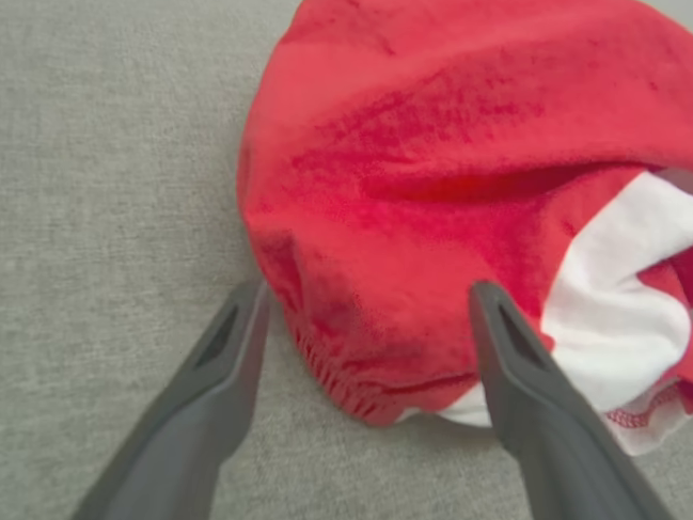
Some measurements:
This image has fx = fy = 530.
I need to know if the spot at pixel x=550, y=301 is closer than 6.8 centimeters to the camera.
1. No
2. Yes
1
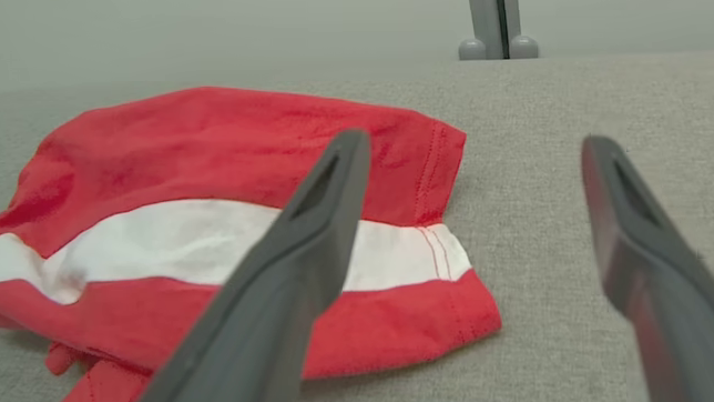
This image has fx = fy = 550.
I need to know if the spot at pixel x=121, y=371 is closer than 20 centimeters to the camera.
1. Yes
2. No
2
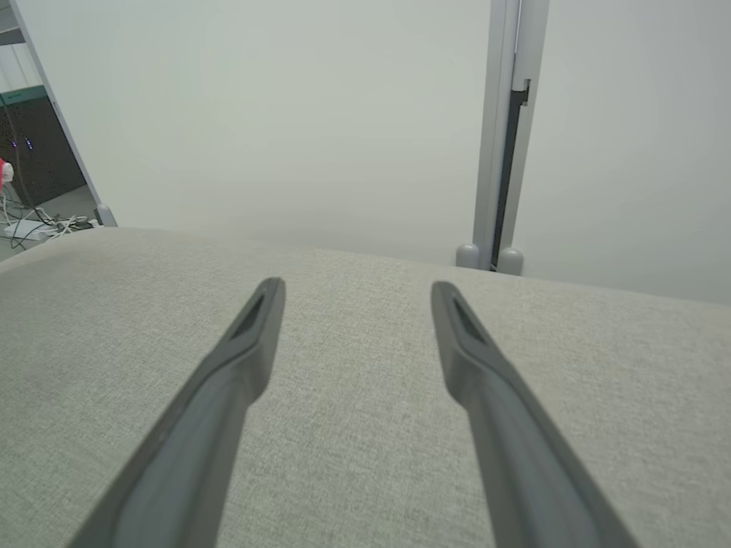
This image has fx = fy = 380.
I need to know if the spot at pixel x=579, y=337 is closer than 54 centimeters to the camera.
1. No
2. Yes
2
